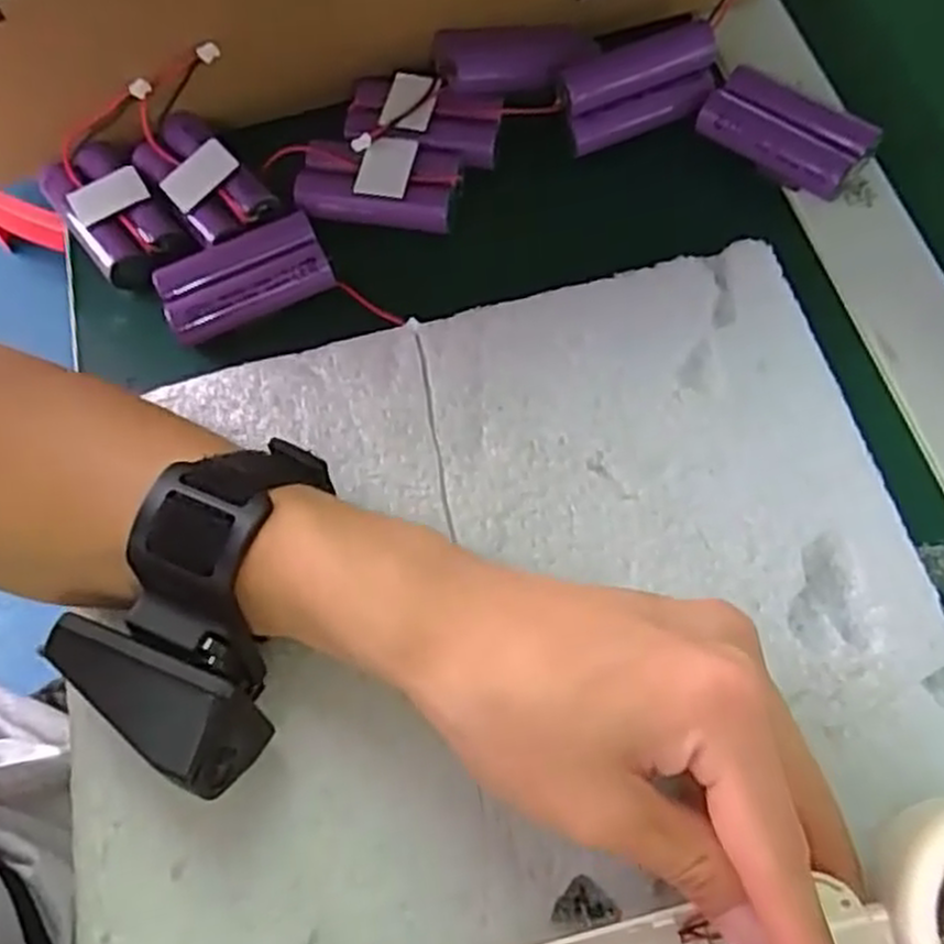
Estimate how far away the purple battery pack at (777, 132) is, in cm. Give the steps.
Opposite edges: (707, 98), (854, 168)
Real span ≈ 6.7 cm
Span in the image = √((854 - 707)² + (168 - 98)²) = 163 px
Focal length ≈ 840 px
Depth = focal length × real span / span in the image = 840 × 6.7 / 163 = 34.5 cm
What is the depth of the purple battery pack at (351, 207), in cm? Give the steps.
Opposite edges: (296, 175), (452, 206)
Real span ≈ 6.7 cm
Span in the image = √((452 - 296)² + (206 - 175)²) = 159 px
Depth = focal length × real span / span in the image = 840 × 6.7 / 159 = 35.4 cm
